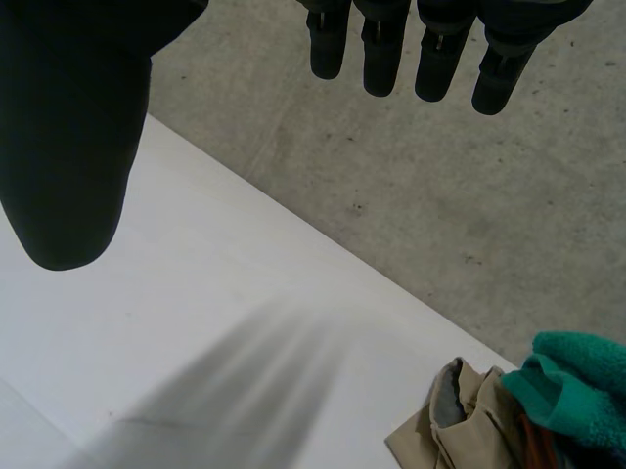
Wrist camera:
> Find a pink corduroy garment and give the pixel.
This image doesn't seem to have a pink corduroy garment in it.
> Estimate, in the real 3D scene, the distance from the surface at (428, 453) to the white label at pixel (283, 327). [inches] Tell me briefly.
I can't find the white label in this picture.
> How far is the surface at (365, 119) from where the picture was taken? [inches] Tell me briefly.
25.6 inches.
